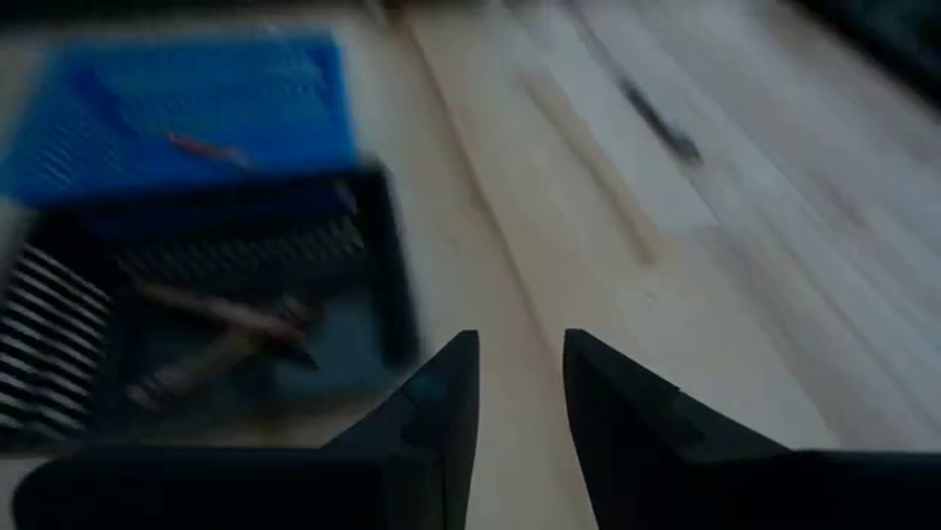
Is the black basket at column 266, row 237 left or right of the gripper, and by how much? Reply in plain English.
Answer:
Seen from the wrist camera, the black basket at column 266, row 237 is offset from the fingertips by 116 mm left.
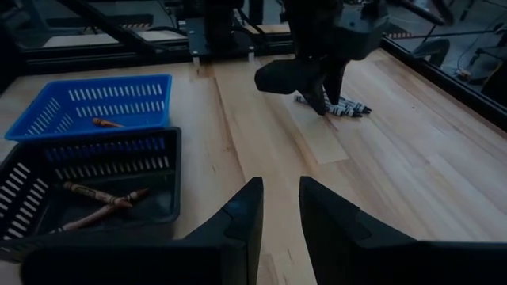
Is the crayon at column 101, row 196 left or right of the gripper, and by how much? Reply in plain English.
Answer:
Seen from the wrist camera, the crayon at column 101, row 196 is offset from the fingertips by 161 mm left.
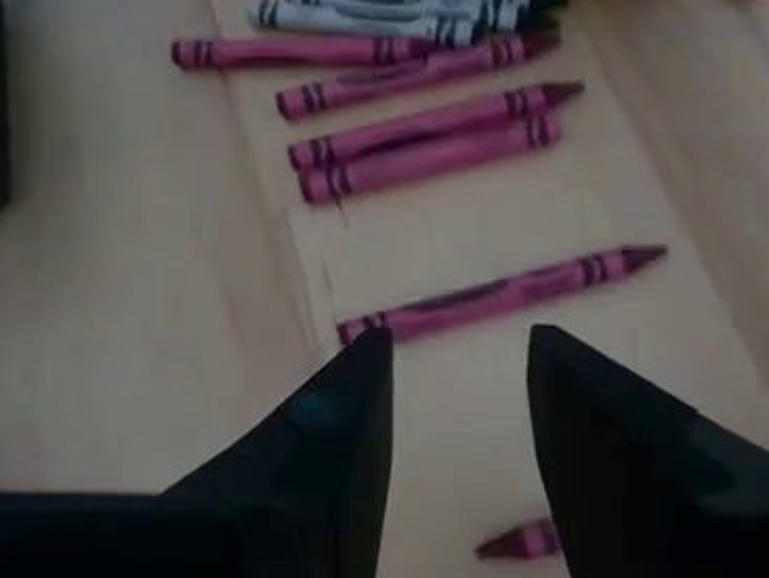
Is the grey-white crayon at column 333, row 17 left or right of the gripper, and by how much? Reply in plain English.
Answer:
Seen from the wrist camera, the grey-white crayon at column 333, row 17 is offset from the fingertips by 31 mm left.
